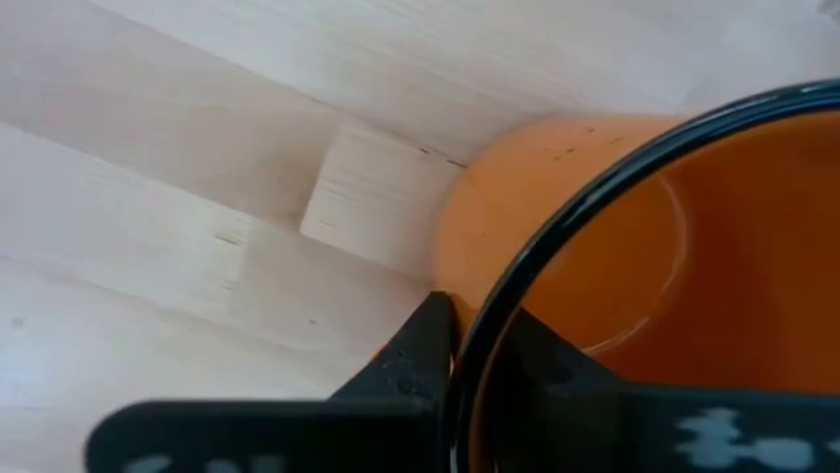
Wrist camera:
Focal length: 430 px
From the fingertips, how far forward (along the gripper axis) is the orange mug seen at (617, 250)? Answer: Looks like 45mm.
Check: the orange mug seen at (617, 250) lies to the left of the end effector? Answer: No
